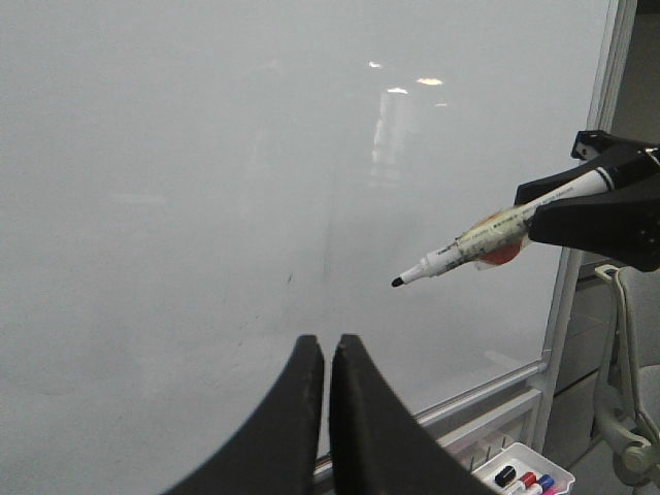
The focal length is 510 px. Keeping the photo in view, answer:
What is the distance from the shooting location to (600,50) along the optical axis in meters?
0.63

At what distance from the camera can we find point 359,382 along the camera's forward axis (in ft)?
0.29

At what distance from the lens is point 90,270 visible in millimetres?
264

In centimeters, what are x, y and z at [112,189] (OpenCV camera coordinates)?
(-11.2, -1.9, 26.4)

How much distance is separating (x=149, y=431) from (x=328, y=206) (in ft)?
0.61

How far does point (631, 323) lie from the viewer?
1.10 m

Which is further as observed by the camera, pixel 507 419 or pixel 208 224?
pixel 507 419

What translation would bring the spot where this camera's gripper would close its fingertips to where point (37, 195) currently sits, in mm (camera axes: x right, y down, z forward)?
(-137, -48, 125)

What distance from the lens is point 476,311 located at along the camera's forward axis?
56.3cm

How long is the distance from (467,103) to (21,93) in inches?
14.04

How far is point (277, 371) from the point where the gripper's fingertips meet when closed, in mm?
268

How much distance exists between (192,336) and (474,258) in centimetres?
17.6

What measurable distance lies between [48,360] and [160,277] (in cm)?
6.7

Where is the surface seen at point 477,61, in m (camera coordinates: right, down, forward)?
(0.133, -0.149, 0.461)

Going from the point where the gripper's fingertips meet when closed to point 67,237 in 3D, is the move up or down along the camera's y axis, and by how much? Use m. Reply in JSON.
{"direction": "up", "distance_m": 0.028}

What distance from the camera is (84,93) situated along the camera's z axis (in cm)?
24.6

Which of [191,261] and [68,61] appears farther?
[191,261]

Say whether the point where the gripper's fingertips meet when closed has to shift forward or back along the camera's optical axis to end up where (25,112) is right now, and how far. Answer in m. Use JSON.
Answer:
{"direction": "forward", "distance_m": 0.115}

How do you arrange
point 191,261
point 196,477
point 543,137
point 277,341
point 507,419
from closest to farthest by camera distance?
point 196,477, point 191,261, point 277,341, point 543,137, point 507,419

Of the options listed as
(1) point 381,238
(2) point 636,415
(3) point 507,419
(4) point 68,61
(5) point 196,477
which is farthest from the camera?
(2) point 636,415

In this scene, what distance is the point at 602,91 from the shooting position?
63.7cm

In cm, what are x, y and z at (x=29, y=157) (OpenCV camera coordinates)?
(-13.8, -3.2, 23.6)

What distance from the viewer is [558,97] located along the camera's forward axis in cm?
58.4

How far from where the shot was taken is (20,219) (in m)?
0.24

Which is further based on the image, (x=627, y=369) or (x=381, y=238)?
(x=627, y=369)

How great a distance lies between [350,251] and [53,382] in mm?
217

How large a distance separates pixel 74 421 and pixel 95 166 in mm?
137
